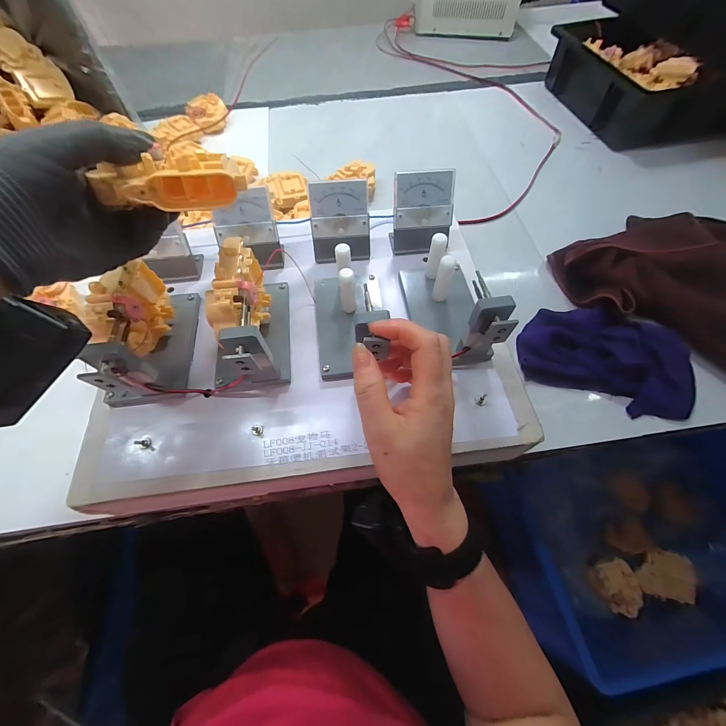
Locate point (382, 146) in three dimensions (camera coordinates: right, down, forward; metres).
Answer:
(0.037, -0.413, 0.607)

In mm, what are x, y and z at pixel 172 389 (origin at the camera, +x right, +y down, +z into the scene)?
(-173, 24, 287)

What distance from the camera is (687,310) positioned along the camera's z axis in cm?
39.7

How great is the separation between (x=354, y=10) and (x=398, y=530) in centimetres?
260.7

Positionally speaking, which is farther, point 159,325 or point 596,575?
point 596,575

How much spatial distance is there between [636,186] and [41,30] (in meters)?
0.986

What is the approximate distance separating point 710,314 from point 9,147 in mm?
634

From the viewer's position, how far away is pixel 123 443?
27.7cm

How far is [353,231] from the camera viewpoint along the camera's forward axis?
0.351 metres

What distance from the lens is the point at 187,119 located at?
2.003 ft

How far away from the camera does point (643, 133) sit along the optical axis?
0.599 meters

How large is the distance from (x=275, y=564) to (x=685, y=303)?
101.9 cm

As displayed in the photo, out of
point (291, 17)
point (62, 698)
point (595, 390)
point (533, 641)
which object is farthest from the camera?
point (291, 17)

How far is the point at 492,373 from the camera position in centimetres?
30.5

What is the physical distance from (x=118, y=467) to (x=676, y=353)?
588 mm

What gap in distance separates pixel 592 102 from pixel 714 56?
0.607 feet

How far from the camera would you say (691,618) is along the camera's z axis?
66.9 cm

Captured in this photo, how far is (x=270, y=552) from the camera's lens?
0.884 meters

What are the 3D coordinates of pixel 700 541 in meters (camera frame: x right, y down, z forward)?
(0.803, 0.424, 0.757)

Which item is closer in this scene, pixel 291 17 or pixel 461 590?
pixel 461 590

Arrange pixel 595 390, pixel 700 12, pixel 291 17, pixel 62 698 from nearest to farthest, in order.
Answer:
pixel 595 390
pixel 62 698
pixel 700 12
pixel 291 17

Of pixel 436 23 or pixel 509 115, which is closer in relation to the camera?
pixel 509 115

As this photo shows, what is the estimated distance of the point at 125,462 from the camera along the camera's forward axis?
0.269 meters
